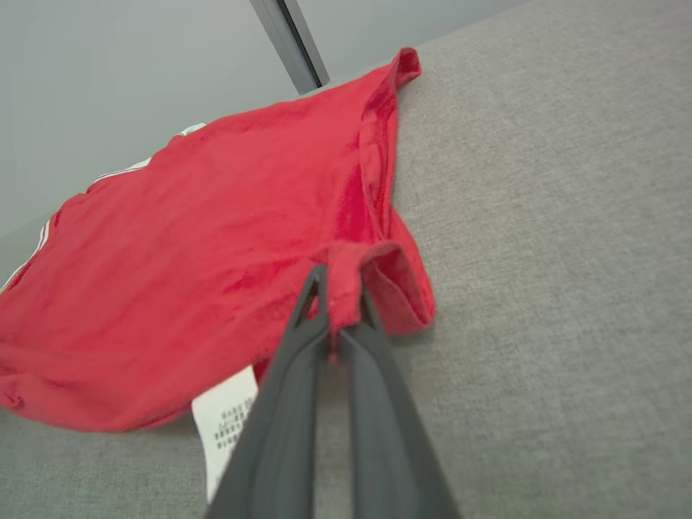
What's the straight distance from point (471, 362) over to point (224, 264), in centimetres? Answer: roughly 13.9 centimetres
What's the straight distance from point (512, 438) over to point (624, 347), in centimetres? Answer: roughly 5.1 centimetres
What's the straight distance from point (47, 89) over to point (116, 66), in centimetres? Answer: roughly 15.3 centimetres
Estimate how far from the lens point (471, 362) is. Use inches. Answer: roughly 5.4 inches
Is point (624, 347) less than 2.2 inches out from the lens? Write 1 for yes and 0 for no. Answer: 0
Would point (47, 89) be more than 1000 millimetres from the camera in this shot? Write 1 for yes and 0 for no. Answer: 0
